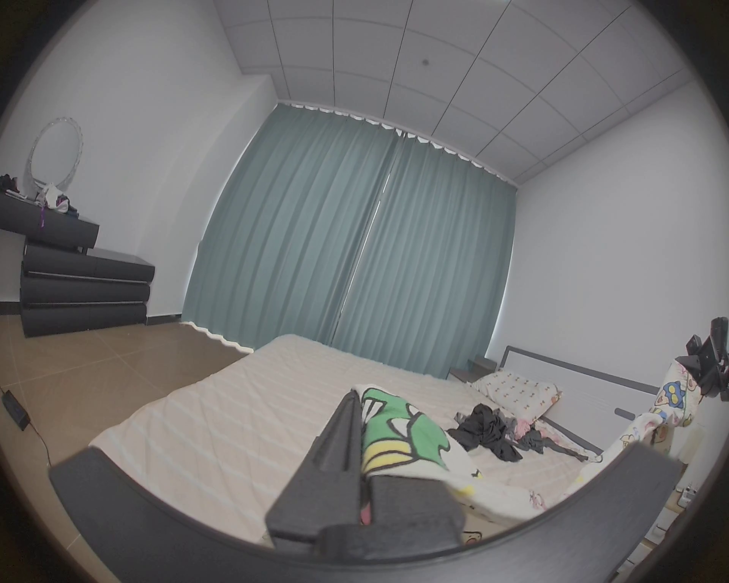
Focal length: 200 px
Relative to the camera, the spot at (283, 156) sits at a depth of 71.1 in.
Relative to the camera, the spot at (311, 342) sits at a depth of 59.3 in.
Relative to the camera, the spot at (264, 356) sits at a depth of 36.9 in.
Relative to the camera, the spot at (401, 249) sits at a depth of 73.8 in.
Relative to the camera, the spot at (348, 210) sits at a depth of 72.4 in.
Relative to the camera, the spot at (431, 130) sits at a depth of 70.8 in.
